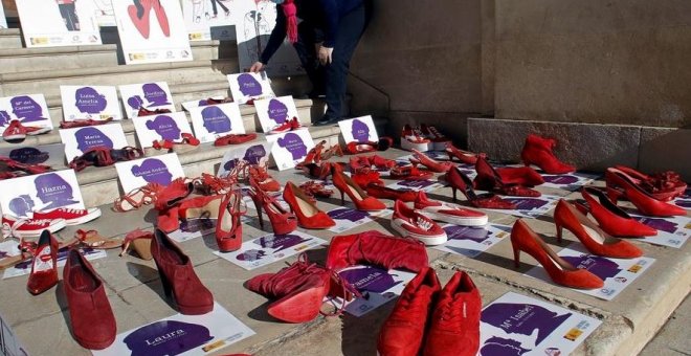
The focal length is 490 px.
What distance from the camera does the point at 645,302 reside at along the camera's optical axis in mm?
2006

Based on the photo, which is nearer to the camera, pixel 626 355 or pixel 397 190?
pixel 626 355

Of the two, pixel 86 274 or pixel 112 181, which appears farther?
pixel 112 181

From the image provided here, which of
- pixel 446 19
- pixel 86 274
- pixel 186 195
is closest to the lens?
pixel 86 274

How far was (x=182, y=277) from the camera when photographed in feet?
6.97

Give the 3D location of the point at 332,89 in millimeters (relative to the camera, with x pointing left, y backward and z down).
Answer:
(156, -5859, -1057)

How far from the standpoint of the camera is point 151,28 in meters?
5.66

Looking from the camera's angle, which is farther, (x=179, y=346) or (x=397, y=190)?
(x=397, y=190)

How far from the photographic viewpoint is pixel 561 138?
4.33 metres

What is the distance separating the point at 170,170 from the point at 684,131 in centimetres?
404

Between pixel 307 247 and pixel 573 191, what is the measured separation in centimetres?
214

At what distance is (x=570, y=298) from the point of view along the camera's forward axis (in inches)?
81.0

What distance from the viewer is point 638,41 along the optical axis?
3764 mm

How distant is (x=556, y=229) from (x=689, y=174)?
64.7 inches

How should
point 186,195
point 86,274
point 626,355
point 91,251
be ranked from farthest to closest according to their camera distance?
1. point 186,195
2. point 91,251
3. point 86,274
4. point 626,355

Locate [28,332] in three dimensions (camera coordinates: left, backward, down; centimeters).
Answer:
(132, -205, 65)

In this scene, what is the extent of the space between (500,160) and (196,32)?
4211 millimetres

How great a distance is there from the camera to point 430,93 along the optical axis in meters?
5.61

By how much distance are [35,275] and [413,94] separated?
4368 mm

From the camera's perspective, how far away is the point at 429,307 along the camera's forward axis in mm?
1795

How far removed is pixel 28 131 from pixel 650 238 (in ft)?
15.2

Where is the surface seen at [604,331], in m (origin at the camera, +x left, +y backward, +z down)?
(-0.96, -1.81, 0.57)

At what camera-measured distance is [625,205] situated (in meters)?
3.24
